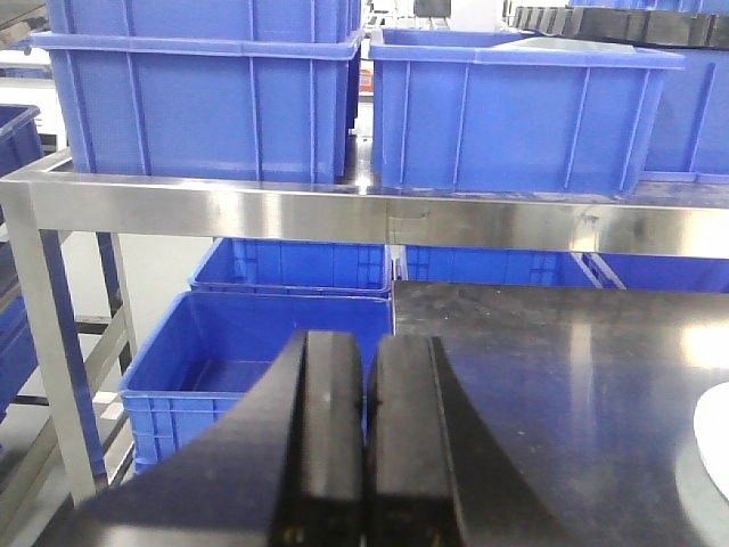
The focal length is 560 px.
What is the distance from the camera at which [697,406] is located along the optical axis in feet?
1.535

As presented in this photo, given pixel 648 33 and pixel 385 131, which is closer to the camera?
pixel 385 131

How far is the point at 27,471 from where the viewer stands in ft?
3.648

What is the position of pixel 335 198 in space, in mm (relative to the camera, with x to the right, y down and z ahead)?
(-19, -55, 633)

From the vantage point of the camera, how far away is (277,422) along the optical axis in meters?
0.083

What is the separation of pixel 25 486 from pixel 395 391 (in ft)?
4.181

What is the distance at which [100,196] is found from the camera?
63.6cm

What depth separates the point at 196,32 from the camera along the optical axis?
0.611m

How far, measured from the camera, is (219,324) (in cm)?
114.3

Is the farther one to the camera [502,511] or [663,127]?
[663,127]

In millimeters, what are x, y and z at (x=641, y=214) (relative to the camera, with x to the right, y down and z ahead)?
(317, -36, 622)

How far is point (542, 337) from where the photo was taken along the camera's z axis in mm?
557

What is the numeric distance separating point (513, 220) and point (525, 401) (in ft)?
0.758

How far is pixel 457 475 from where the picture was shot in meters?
0.076

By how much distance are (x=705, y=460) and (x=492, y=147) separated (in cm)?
39.5

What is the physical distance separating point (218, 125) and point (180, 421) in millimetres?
460

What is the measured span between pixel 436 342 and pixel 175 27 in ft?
1.949

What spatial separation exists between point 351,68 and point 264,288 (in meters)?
0.561

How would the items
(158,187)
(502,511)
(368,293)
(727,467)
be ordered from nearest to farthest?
(502,511)
(727,467)
(158,187)
(368,293)

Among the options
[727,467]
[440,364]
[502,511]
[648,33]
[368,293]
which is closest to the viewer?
[502,511]

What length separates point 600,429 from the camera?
17.30 inches

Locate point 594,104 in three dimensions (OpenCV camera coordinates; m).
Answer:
(0.274, -0.163, 0.645)

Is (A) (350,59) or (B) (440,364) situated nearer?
(B) (440,364)
